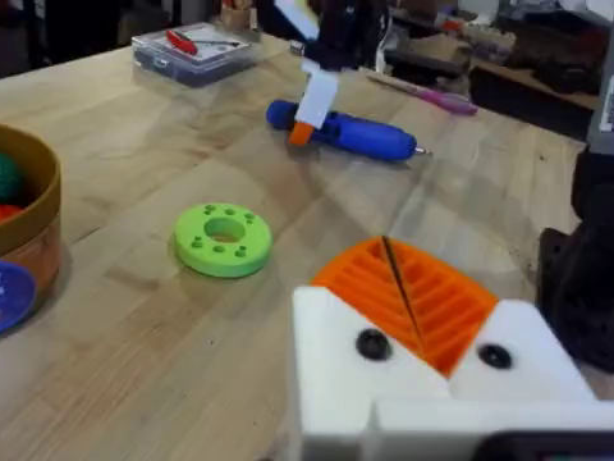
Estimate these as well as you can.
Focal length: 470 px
1. Could you figure out which of the point at (5, 220) and the point at (471, 23) is farther away?
the point at (471, 23)
2. How do the point at (586, 64) and the point at (278, 401) compare, which is closer to the camera?
the point at (278, 401)
3. Length of the straight line joining the point at (228, 442) and the point at (242, 369)? Round it.
about 6 cm
